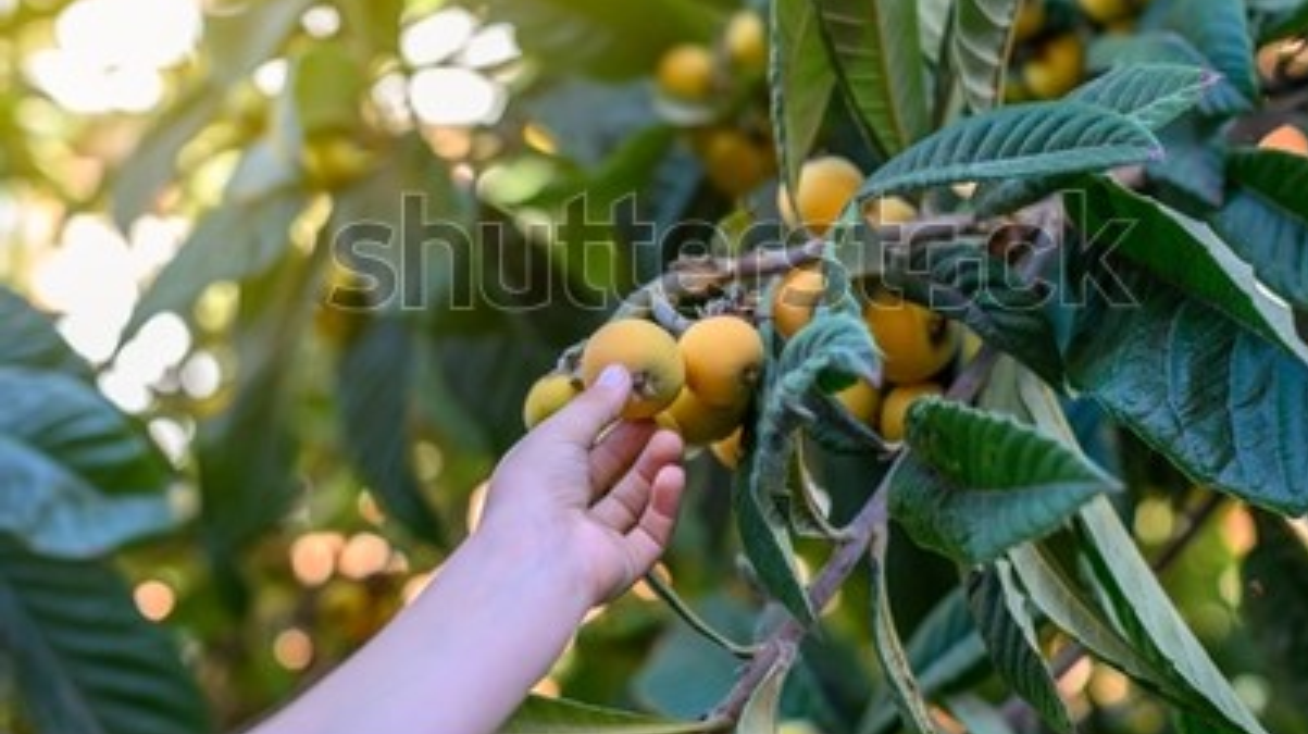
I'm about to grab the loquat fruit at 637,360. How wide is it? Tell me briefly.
Looks like 0.037 m.
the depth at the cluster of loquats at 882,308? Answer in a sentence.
Its depth is about 1.103 m.
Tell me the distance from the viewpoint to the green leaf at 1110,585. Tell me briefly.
Approximately 1.046 m.
